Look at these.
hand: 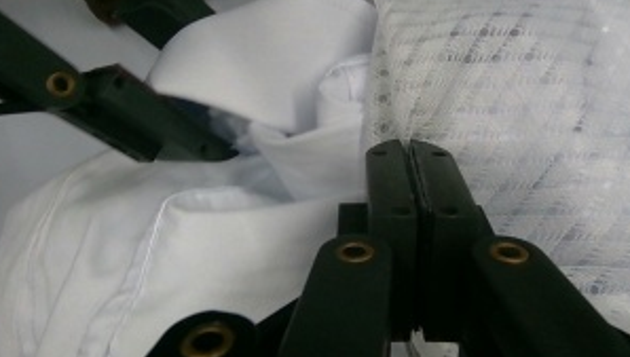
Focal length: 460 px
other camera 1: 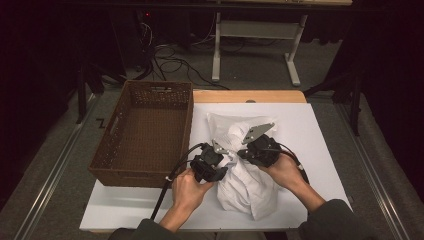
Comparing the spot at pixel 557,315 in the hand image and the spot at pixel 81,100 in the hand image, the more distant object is the spot at pixel 81,100 in the hand image.
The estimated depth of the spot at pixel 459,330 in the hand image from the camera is 7.8 cm.
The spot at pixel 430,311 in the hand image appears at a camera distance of 8.0 cm.
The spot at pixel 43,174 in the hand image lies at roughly 23.3 cm from the camera.
